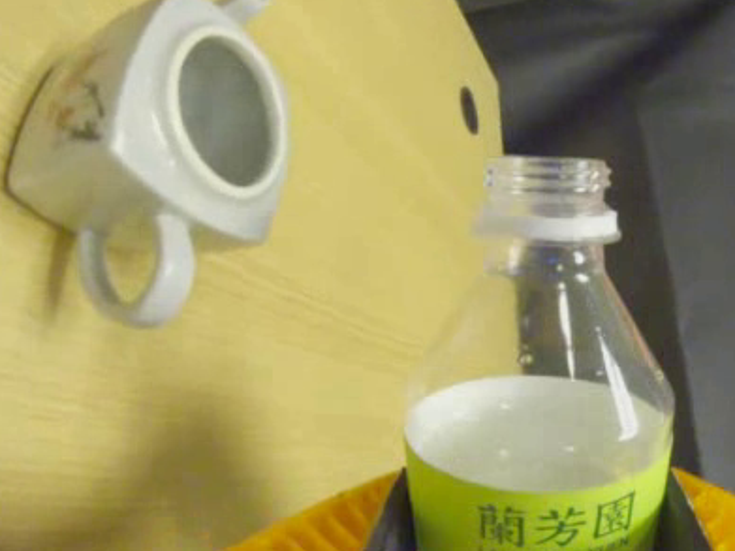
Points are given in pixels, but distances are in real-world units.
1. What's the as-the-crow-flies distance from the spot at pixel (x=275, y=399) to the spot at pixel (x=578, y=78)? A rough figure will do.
about 73 centimetres
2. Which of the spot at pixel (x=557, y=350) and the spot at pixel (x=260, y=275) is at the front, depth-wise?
the spot at pixel (x=557, y=350)
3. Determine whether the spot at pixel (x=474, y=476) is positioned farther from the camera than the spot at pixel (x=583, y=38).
no
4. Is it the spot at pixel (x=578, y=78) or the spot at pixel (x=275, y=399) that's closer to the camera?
the spot at pixel (x=275, y=399)
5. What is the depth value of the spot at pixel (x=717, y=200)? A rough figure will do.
about 62 centimetres
